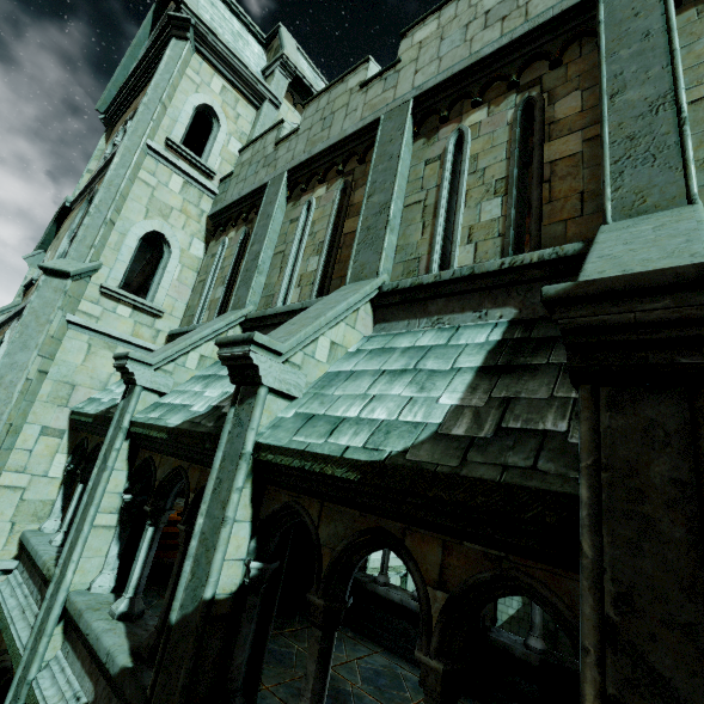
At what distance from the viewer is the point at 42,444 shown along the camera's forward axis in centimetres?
764

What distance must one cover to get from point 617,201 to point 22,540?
1048 cm

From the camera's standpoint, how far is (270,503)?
368 centimetres

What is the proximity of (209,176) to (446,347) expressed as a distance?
32.3ft

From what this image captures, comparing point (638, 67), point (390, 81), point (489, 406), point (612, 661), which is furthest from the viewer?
point (390, 81)

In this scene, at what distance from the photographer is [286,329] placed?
14.5 ft

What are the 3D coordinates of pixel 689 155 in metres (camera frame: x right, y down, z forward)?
(2.87, -1.67, 3.28)

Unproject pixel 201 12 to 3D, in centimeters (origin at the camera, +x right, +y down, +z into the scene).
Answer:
(-461, -1037, 1126)

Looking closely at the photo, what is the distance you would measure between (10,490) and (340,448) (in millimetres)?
7941

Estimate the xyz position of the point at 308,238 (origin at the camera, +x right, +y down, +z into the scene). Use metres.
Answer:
(-0.83, -2.17, 7.20)

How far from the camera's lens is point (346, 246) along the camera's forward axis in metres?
6.37

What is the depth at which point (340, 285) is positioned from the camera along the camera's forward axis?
6.11 meters

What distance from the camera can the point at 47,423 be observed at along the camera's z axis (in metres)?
7.71

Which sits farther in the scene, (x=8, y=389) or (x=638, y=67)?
(x=8, y=389)

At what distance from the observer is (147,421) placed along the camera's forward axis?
534 cm

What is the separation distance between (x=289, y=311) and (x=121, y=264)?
5.22 metres

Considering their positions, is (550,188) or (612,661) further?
(550,188)

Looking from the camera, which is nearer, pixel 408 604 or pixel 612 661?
pixel 612 661

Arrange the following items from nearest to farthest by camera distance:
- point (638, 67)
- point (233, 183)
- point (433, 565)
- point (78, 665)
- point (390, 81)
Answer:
1. point (433, 565)
2. point (638, 67)
3. point (78, 665)
4. point (390, 81)
5. point (233, 183)

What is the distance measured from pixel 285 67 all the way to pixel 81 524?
45.9ft

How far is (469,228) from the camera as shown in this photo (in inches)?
191

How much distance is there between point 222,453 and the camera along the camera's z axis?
151 inches

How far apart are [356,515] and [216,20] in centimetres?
1578
